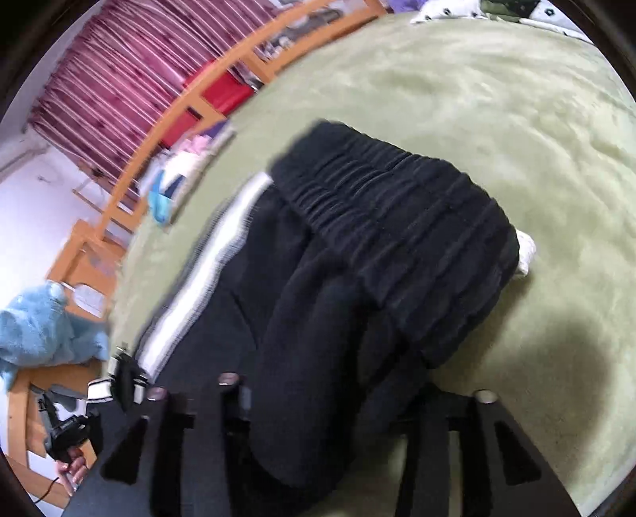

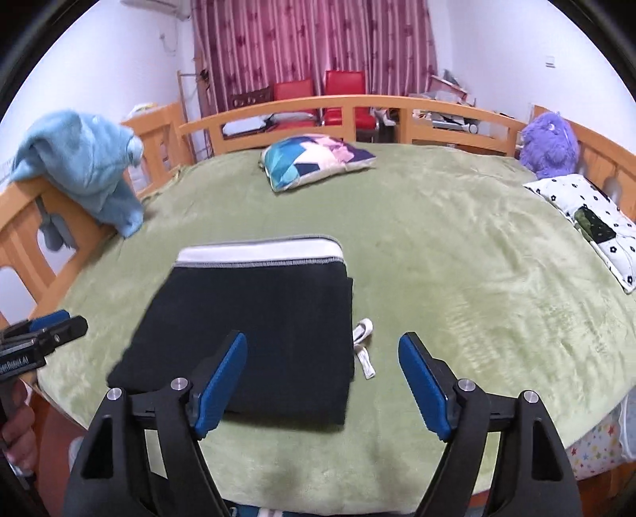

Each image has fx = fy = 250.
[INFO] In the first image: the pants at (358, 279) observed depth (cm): 8.1
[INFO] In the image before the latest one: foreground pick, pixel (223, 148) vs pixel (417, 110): pixel (417, 110)
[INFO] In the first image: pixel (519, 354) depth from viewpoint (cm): 7.5
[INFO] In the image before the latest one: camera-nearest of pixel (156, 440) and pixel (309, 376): pixel (156, 440)
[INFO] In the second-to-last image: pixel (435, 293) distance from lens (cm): 6.6
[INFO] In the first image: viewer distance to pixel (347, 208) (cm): 9.1
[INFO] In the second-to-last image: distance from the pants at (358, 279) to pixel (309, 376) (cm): 3.8
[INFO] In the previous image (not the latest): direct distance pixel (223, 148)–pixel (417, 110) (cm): 59.7
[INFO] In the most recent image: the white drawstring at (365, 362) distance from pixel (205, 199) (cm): 73.7
